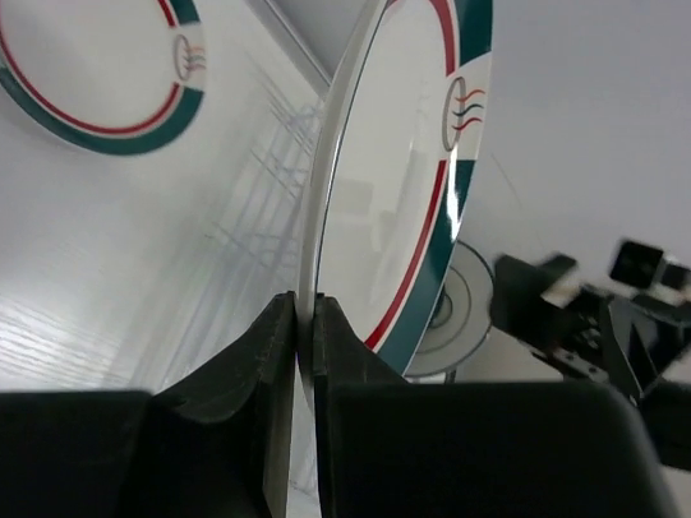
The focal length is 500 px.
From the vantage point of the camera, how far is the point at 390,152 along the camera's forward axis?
227mm

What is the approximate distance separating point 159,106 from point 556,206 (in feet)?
2.268

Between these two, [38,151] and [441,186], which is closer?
[441,186]

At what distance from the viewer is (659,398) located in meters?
0.424

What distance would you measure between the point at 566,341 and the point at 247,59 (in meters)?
0.423

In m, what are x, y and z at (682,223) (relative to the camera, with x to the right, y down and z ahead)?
(0.553, -0.058, 0.831)

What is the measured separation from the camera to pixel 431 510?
0.098ft

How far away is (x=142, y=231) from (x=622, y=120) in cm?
61.0

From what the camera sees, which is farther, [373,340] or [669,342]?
[669,342]

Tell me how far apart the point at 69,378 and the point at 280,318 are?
33.9cm

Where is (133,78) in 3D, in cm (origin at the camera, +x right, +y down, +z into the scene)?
(-18.2, -15.5, 41.6)

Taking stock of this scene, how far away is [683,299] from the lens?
406 mm

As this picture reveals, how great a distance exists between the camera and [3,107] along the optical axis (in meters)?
0.337

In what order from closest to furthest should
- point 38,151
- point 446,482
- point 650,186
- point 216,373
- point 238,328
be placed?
point 446,482, point 216,373, point 38,151, point 238,328, point 650,186

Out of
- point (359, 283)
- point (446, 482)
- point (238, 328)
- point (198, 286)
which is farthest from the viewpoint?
point (238, 328)

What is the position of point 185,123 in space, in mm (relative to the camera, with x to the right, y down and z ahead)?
(-147, -125, 450)

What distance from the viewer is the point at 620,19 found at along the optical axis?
20.96 inches

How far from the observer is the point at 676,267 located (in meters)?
0.450

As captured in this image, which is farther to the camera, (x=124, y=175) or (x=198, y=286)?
(x=198, y=286)

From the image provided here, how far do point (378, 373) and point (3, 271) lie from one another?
352 millimetres

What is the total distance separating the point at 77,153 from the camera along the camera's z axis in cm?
38.2

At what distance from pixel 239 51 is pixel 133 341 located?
0.318m

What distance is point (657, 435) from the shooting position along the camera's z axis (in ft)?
1.387
